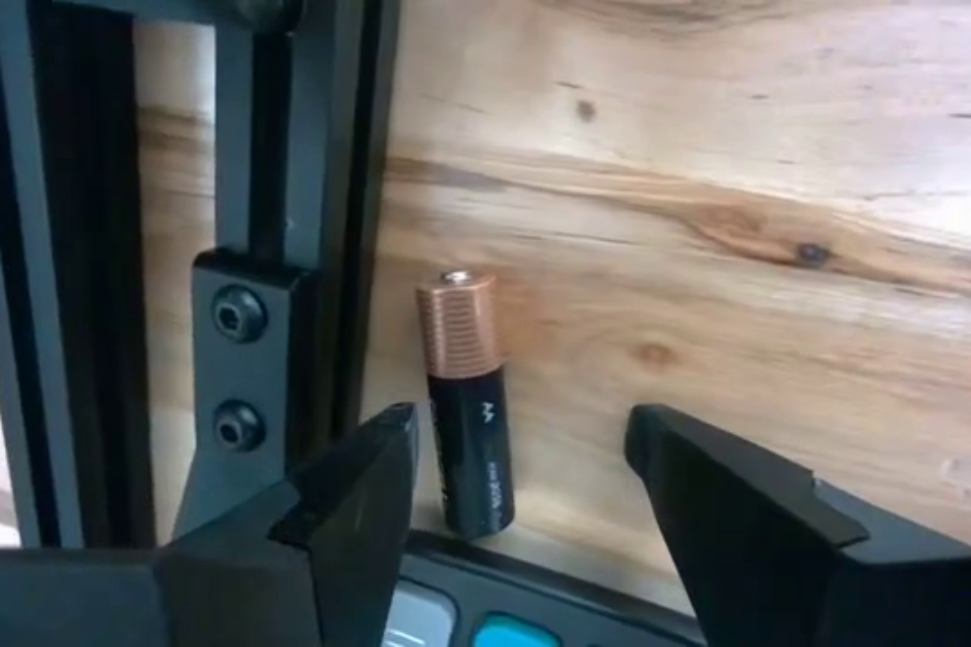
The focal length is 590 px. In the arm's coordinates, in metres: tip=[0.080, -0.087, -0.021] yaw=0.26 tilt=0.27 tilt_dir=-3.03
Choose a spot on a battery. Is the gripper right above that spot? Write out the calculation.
Battery: at (465, 397)
Where the gripper would land: (542, 430)
Gap right in the image ≈ -0.012 m
Gap up in the image ≈ 0.009 m
Image right, in the arm's axes = (cos(yaw), sin(yaw)) = (cos(0.26), sin(0.26)) = (0.966, 0.257)
Image up, in the arm's axes = (-sin(yaw), cos(yaw)) = (-0.257, 0.966)
Move = gap right · image right + gap up · image up = -0.012 · (0.966, 0.257) + 0.009 · (-0.257, 0.966) = (-0.014, 0.006) m
New position = tip + move = (0.080, -0.087) + (-0.014, 0.006) = (0.066, -0.081) m
Length of the move = √((-0.014)² + 0.006²) = 0.015 m
Lined up (within 0.02 m)? 0.015 < 0.02, so yes
